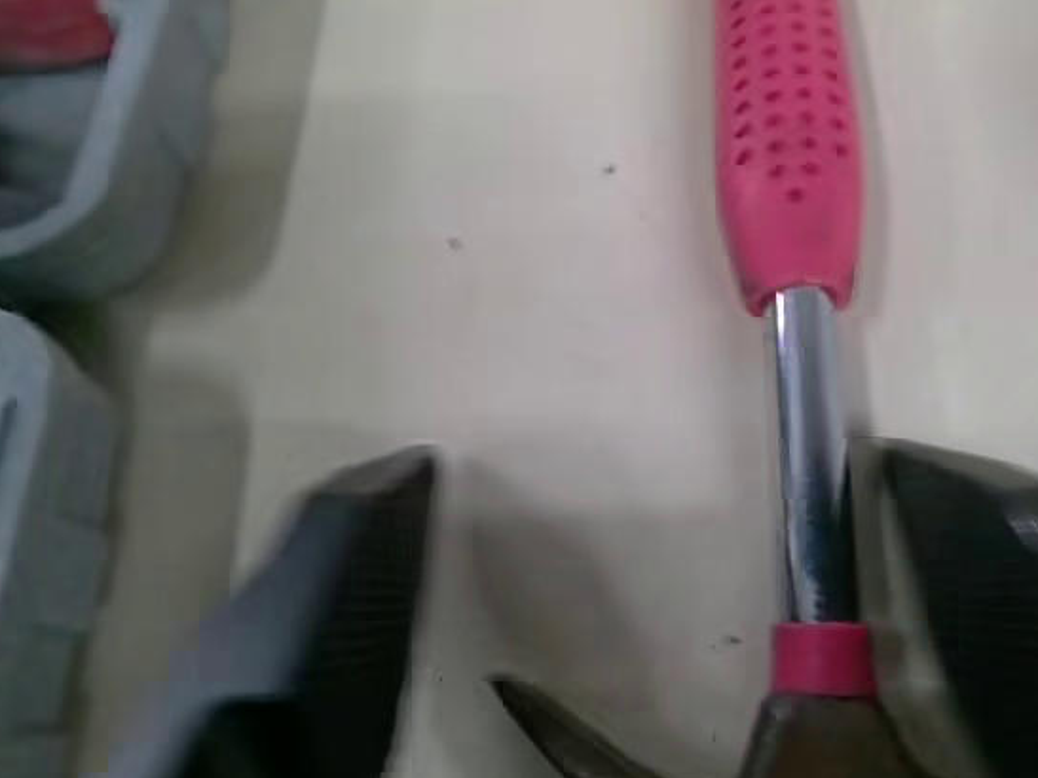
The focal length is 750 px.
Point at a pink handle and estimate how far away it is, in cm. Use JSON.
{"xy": [786, 112], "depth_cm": 10.5}
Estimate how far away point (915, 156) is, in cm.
11.8
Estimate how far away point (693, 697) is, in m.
0.094
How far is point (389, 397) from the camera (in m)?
0.110
